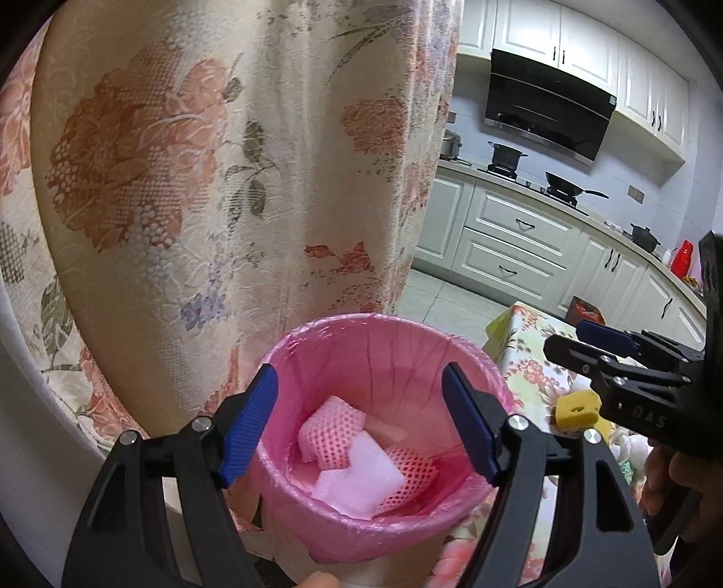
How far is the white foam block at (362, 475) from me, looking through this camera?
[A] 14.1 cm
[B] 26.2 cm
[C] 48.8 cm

B

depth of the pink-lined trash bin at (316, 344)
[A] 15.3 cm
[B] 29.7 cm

B

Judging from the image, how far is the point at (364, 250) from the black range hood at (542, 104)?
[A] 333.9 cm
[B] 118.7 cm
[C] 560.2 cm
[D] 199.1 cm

D

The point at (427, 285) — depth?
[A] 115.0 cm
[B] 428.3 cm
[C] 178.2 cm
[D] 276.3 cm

C

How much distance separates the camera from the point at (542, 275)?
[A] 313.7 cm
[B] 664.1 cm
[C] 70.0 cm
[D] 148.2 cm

D

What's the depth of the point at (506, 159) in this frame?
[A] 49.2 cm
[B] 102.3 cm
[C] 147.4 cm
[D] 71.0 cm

C

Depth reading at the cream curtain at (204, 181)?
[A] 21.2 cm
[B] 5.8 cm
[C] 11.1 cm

C

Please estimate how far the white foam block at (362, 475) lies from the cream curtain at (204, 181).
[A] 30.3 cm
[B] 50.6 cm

A

